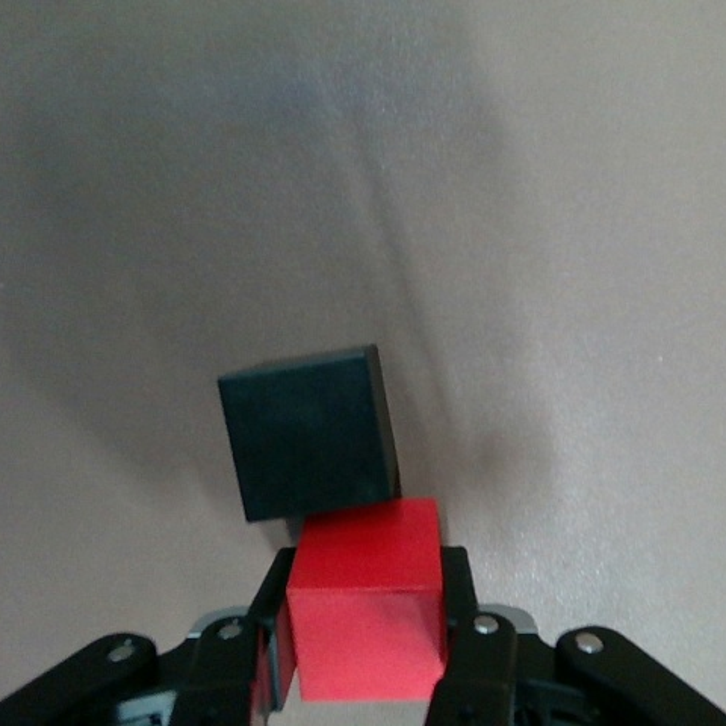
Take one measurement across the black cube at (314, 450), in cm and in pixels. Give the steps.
Real size ≈ 3.2 cm
Edge pixels: (296, 359), (326, 510)
Apparent size = sqrt((326 - 296)^2 + (510 - 359)^2) = 154 px
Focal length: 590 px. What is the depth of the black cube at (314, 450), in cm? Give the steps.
Depth = focal length * real size / apparent size = 590 * 3.2 / 154 = 12.3 cm
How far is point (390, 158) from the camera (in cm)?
15.7
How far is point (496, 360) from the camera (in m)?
0.161
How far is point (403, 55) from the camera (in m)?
0.156
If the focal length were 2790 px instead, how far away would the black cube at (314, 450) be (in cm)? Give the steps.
Depth = focal length * real size / apparent size = 2790 * 3.2 / 154 = 58.0 cm
